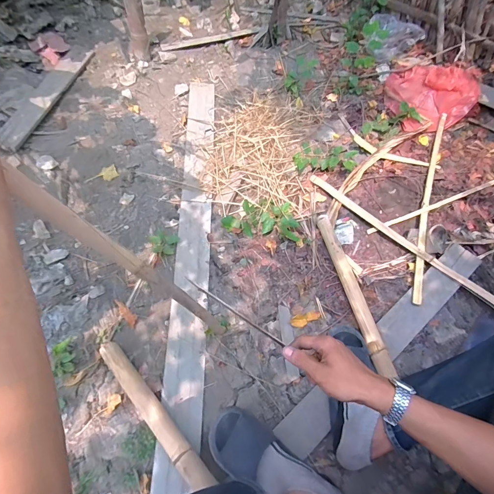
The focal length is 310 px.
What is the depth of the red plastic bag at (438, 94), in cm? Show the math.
Endpoints: (384, 98), (479, 98)
Actual size ≈ 41.8 cm
Size in pixels = 479 - 384 = 95 px
Depth = focal length × actual size / size in pixels = 310 × 41.8 / 95 = 136.4 cm
